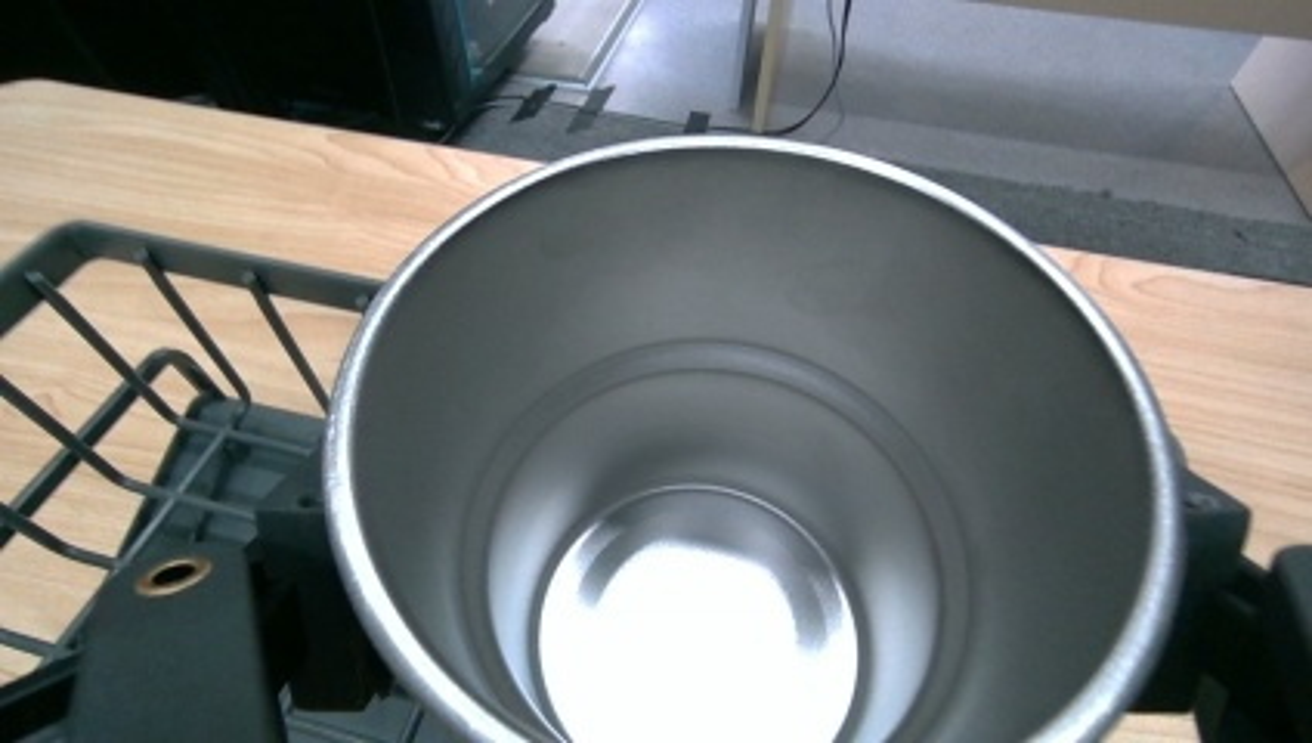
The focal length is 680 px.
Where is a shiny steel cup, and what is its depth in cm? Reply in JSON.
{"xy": [750, 469], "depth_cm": 10.2}
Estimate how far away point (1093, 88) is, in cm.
163.9
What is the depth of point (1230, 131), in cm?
152.5
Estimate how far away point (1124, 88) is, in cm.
164.0
